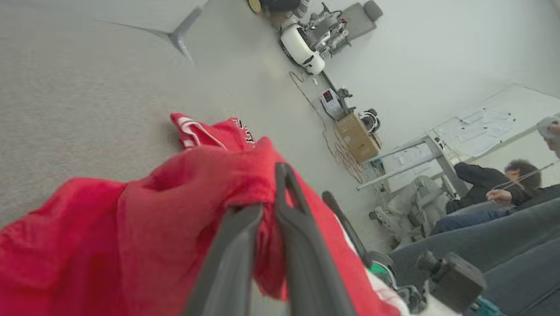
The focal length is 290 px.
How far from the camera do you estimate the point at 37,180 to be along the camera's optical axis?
0.199 m

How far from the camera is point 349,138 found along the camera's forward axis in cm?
280.1

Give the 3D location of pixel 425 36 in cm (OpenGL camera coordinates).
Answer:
(143.6, 120.1, -288.7)

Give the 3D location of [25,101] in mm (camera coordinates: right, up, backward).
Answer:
(-212, 47, -218)

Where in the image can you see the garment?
(90,248)

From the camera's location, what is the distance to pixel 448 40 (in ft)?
9.410

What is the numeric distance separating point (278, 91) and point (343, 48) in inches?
48.76

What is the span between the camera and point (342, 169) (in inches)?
98.12

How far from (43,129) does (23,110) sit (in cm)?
2.1

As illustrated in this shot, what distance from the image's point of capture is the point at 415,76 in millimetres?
2997

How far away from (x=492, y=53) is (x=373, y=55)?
1164mm

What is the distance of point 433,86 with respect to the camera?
300.2 cm

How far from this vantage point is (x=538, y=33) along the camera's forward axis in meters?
2.839

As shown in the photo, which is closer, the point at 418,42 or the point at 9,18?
the point at 9,18

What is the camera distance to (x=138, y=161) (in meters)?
0.278

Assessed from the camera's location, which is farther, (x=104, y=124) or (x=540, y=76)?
(x=540, y=76)

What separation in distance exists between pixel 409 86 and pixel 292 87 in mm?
1360

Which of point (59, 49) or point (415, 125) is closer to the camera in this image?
point (59, 49)
